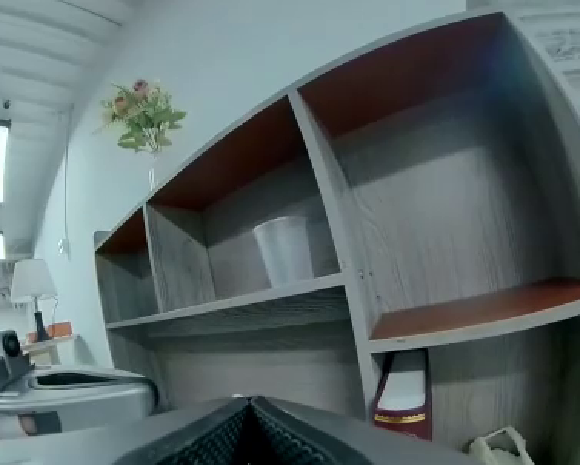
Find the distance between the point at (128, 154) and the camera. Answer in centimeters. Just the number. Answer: 74.4
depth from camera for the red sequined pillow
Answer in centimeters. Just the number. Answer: red sequined pillow not visible
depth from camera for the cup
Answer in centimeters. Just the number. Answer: 26.8
